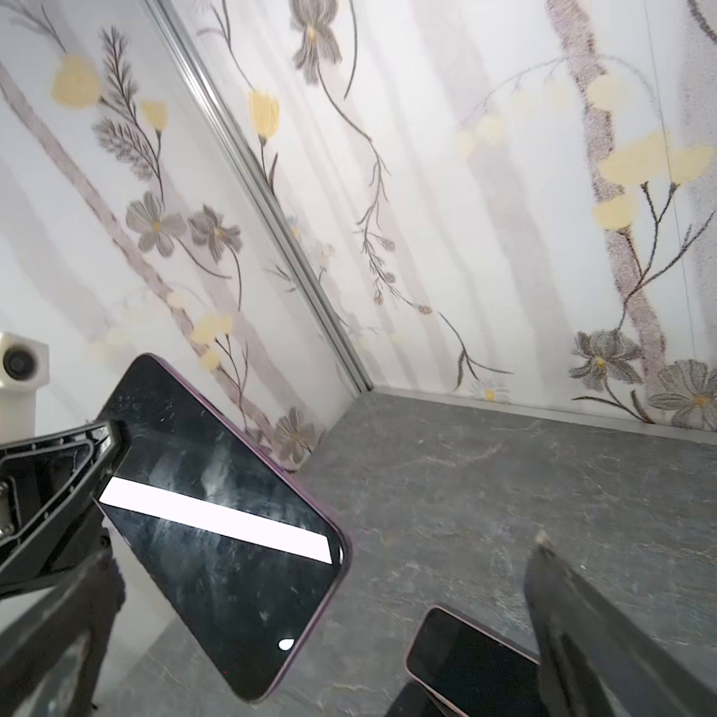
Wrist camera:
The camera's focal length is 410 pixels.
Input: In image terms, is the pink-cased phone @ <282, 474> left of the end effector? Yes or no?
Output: yes
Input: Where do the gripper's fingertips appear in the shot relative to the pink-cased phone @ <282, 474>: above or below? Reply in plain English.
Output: In the shot, the gripper's fingertips are below the pink-cased phone @ <282, 474>.
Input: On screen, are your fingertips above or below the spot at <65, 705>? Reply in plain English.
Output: The fingertips appear above the spot at <65, 705> in the 2D image.
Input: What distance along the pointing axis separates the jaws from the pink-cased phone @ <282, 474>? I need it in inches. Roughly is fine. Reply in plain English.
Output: Depth-wise, along the approach, the pink-cased phone @ <282, 474> lies in front of the fingers by 3in.
